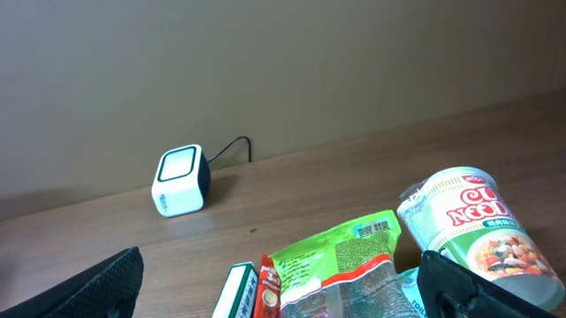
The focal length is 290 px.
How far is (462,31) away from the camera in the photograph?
0.53 meters

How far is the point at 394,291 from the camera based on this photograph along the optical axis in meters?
0.21

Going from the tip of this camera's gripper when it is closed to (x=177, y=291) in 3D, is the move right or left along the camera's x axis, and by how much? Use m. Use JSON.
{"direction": "left", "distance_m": 0.129}

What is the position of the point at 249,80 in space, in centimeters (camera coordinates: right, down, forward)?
(-6.1, -15.7, 58.1)

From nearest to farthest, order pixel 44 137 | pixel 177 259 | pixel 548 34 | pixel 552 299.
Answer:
pixel 552 299
pixel 177 259
pixel 548 34
pixel 44 137

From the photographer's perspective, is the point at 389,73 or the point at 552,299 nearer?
the point at 552,299

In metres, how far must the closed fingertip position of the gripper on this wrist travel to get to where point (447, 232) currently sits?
0.20

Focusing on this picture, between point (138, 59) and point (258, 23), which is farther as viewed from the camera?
point (138, 59)

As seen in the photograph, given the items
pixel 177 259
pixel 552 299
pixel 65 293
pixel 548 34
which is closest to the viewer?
pixel 65 293

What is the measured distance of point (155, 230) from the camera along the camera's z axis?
1.634 feet

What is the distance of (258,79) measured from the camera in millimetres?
579

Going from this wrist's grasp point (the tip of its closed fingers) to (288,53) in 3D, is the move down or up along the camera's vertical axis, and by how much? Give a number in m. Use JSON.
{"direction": "up", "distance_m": 0.239}

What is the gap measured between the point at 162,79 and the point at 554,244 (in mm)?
644

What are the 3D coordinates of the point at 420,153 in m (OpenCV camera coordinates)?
(0.242, -0.009, 0.493)

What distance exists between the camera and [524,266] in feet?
0.66

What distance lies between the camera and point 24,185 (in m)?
0.71

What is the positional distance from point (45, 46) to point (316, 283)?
67.2 cm

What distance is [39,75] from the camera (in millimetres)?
588

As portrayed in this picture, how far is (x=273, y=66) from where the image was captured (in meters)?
0.57

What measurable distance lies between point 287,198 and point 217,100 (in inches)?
10.45

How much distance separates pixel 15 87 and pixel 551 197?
0.94m

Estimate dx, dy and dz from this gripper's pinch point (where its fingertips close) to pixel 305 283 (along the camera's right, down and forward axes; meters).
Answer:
(0.025, 0.086, 0.183)

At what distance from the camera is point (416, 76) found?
56.6cm

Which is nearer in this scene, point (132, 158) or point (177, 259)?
point (177, 259)

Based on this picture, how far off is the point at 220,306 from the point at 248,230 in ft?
0.54

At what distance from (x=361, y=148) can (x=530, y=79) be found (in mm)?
361

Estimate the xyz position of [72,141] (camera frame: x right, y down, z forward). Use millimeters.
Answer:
(-477, -38, 651)
